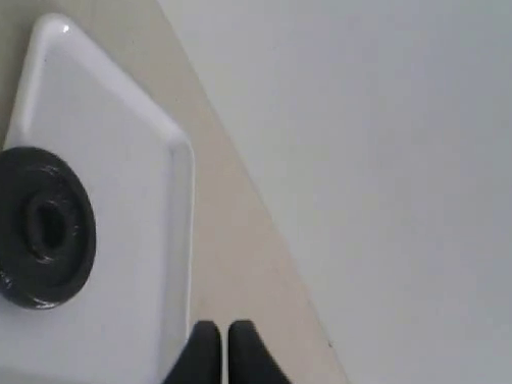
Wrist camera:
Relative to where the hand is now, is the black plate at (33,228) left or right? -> Left
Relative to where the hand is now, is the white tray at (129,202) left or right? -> Left
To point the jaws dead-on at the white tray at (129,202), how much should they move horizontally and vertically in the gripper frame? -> Left: 7.7 centimeters, then down: 5.4 centimeters
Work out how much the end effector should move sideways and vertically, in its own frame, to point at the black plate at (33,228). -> Left: 10.4 centimeters, then down: 2.8 centimeters
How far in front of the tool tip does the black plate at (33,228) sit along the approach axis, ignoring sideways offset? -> 15.5 centimeters
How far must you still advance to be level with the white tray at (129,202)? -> 28.0 centimeters
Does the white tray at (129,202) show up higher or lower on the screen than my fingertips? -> Higher
